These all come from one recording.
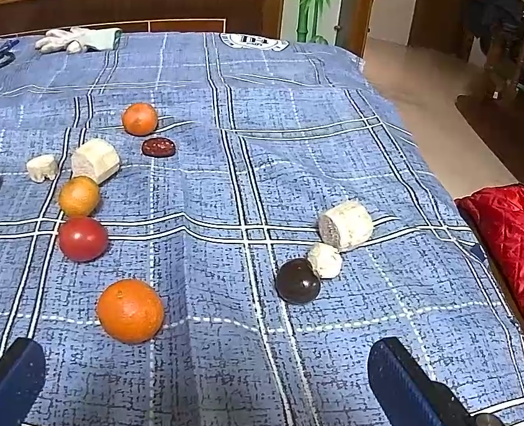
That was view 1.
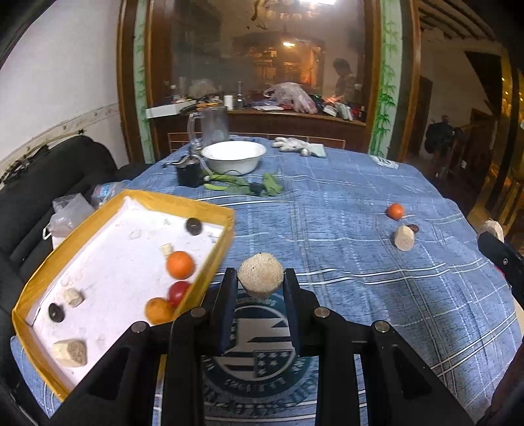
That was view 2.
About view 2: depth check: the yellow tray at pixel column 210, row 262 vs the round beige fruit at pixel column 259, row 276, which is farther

The yellow tray

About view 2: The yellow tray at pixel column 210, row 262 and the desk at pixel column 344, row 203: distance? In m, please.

About 0.287 m

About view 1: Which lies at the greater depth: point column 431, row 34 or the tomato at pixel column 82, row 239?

Point column 431, row 34

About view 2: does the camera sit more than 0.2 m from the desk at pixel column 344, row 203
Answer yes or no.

Yes

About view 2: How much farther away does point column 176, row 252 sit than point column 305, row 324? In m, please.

About 0.156 m

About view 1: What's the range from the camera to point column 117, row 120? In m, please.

About 0.377 m

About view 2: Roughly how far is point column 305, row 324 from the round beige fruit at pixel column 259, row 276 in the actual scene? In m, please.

About 0.048 m

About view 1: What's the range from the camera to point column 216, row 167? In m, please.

About 0.333 m

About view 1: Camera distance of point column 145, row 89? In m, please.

About 0.458 m

